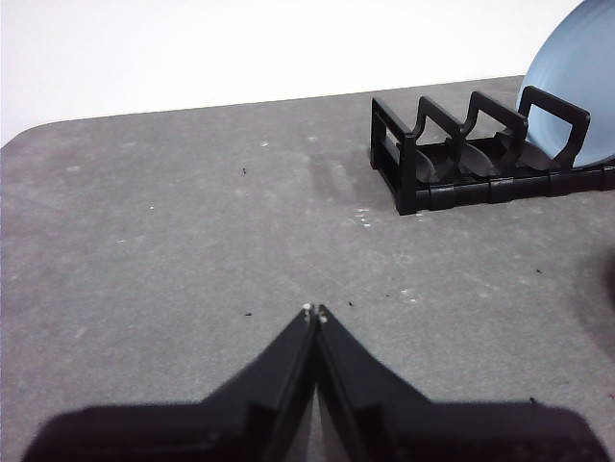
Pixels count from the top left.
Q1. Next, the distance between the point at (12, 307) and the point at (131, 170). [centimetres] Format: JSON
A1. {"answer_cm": 23.1}

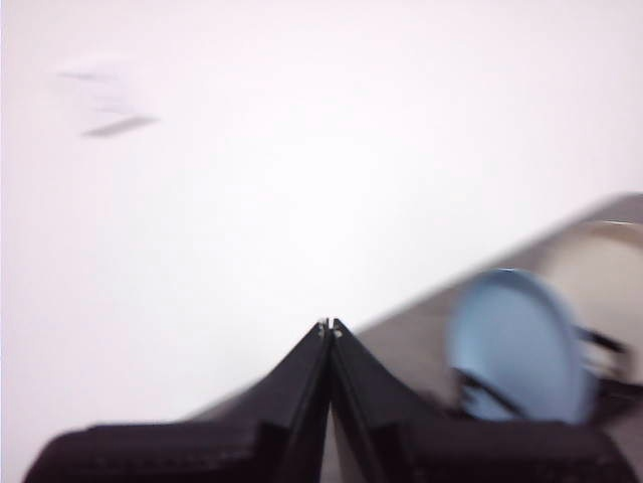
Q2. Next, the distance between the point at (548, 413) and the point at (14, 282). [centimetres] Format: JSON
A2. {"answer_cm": 69.5}

